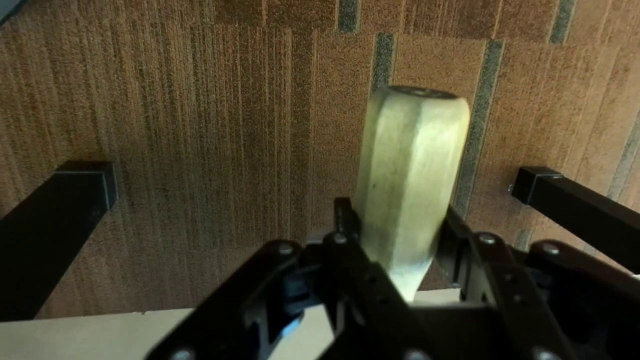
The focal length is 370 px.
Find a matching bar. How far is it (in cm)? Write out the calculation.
Pixel: (579, 209)
Endpoints: (572, 233), (597, 193)
Apparent size = √((597 - 572)² + (233 - 193)²) = 47 px
Real size ≈ 13.4 cm
Distance = focal length × real size / apparent size = 370 × 13.4 / 47 = 105.5 cm
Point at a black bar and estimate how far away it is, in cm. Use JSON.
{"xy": [54, 220], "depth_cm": 68.1}
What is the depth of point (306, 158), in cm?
101.6
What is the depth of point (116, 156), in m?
0.91
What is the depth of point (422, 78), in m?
0.99
